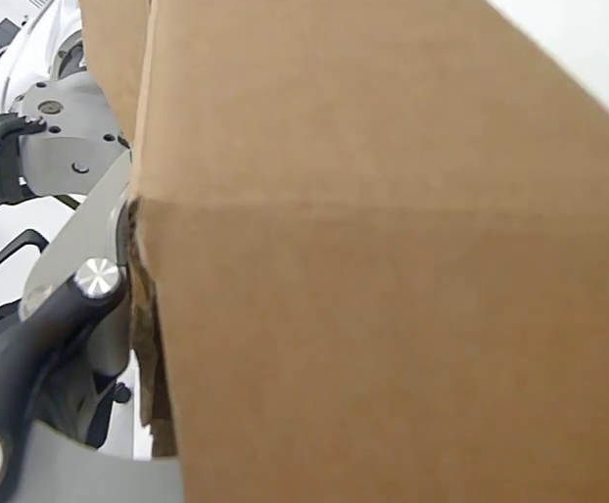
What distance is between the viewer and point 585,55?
1.105 ft

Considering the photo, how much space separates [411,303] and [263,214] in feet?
0.076

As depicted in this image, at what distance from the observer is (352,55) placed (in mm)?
93

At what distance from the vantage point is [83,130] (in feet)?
0.633

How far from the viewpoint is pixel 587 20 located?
1.125 feet

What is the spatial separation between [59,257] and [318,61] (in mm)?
66

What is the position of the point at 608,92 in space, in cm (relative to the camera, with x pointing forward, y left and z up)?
(31.8, -18.7, 9.8)

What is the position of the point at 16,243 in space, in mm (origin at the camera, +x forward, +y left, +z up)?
(974, 655, 1)

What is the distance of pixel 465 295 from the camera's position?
7.2 centimetres

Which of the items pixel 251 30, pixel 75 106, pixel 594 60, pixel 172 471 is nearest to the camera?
pixel 172 471

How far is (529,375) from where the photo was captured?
7.2 centimetres

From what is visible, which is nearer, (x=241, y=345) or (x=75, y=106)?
(x=241, y=345)

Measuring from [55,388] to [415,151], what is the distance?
6.8 cm

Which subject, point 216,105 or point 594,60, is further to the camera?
point 594,60

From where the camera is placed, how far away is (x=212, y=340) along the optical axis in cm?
6.7

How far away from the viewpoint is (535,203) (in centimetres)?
7.8

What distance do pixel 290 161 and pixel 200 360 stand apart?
0.107 feet
